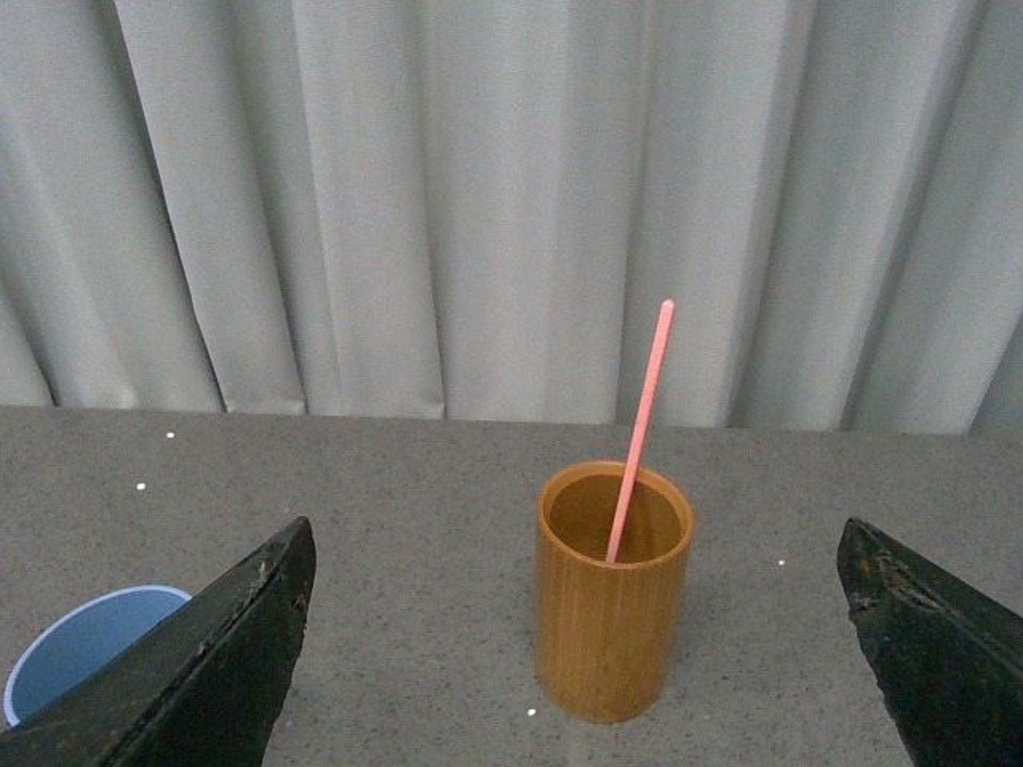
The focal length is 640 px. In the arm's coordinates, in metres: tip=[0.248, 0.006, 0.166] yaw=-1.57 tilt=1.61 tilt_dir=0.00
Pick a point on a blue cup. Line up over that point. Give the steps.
Blue cup: pixel (88, 644)
Spot straight below the gripper: below the image
Error right in the image ≈ -0.223 m
Error up in the image ≈ 0.138 m
Image right, in the arm's axes = (cos(yaw), sin(yaw)) = (cos(-1.57), sin(-1.57)) = (0.001, -1.000)
Image up, in the arm's axes = (-sin(yaw), cos(yaw)) = (1.000, 0.001)
Move = error right · image right + error up · image up = -0.223 · (0.001, -1.000) + 0.138 · (1.000, 0.001) = (0.138, 0.223) m
Target = tip + move = (0.248, 0.006) + (0.138, 0.223) = (0.386, 0.229) m
Distance to move = √(0.138² + 0.223²) = 0.262 m
Lined up to begin with (within 0.02 m)? 0.262 ≥ 0.02, so no
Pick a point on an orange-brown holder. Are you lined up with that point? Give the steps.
Orange-brown holder: pixel (611, 590)
Spot straight below the gripper: below the image
Error right in the image ≈ 0.035 m
Error up in the image ≈ 0.149 m
Image right, in the arm's axes = (cos(yaw), sin(yaw)) = (cos(-1.57), sin(-1.57)) = (0.001, -1.000)
Image up, in the arm's axes = (-sin(yaw), cos(yaw)) = (1.000, 0.001)
Move = error right · image right + error up · image up = 0.035 · (0.001, -1.000) + 0.149 · (1.000, 0.001) = (0.149, -0.035) m
Target = tip + move = (0.248, 0.006) + (0.149, -0.035) = (0.397, -0.029) m
Distance to move = √(0.149² + (-0.035)²) = 0.153 m
Lined up (within 0.02 m)? 0.153 ≥ 0.02, so no
